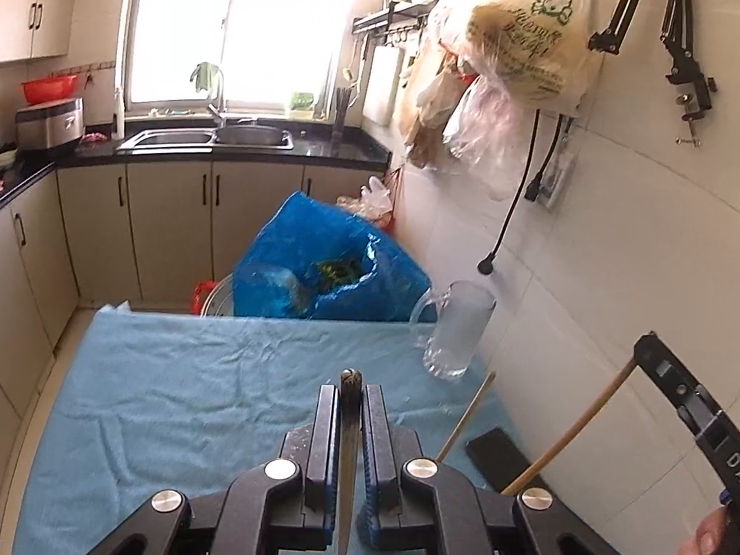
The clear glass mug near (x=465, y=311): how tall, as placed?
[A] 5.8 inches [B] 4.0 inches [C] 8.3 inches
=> A
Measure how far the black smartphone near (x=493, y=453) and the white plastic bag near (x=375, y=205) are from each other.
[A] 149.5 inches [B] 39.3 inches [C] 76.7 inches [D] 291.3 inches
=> B
